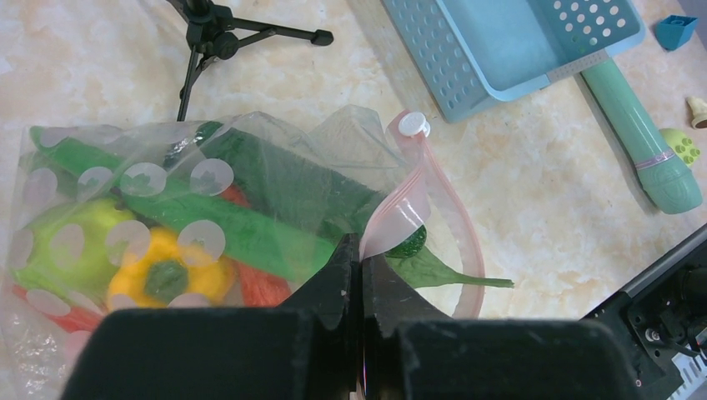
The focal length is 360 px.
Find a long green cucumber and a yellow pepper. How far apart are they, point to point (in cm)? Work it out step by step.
Long green cucumber: pixel (233, 222), depth ≈ 21.0 cm
Yellow pepper: pixel (167, 277), depth ≈ 20.1 cm
Difference in the image plane ≈ 4.6 cm
Depth difference = 21.0 − 20.1 = 0.9 cm
Straight-line distance = √(difference in the image plane² + depth difference²) = √(4.6² + 0.9²) = 4.7 cm
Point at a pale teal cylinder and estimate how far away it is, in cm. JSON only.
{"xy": [646, 137], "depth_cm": 40.3}
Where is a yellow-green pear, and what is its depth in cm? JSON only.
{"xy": [59, 258], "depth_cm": 20.1}
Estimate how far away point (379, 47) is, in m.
0.378
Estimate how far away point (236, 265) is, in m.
0.209
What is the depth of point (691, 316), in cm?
39.2
